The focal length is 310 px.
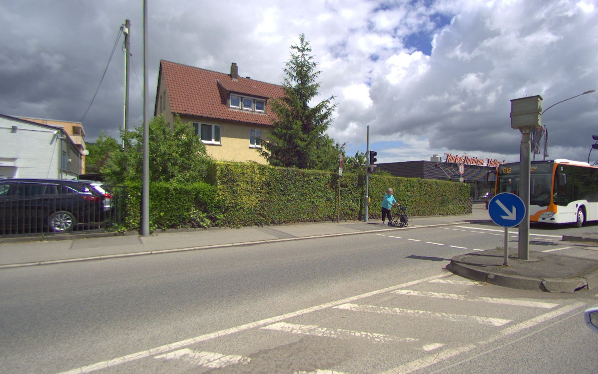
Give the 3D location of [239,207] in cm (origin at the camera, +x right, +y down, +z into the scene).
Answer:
(-218, 62, 1078)

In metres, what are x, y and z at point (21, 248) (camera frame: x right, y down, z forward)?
(-6.25, 1.27, 6.87)

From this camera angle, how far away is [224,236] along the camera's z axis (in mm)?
8903

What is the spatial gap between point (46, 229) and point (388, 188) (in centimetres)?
1178

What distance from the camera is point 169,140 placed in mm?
9116

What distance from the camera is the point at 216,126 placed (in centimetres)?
2374

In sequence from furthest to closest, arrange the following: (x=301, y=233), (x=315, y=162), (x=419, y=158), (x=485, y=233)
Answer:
(x=419, y=158) > (x=315, y=162) > (x=485, y=233) > (x=301, y=233)

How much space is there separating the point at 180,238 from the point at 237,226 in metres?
2.51

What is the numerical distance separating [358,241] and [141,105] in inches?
285

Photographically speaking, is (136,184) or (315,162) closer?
(136,184)

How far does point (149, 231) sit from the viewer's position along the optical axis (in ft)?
30.0

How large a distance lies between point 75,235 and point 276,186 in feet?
20.4

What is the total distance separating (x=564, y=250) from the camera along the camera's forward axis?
25.1 feet

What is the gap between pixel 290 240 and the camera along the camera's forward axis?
903 centimetres

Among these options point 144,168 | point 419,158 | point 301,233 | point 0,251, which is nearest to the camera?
point 0,251

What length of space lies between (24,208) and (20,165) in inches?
791

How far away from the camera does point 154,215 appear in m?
9.24

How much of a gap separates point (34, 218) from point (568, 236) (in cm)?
1551

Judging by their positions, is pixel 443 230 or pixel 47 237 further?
pixel 443 230

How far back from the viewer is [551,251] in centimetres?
662

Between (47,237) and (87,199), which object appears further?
(87,199)

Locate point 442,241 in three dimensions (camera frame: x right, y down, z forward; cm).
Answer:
(415, 147, 900)

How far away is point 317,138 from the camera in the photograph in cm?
1782
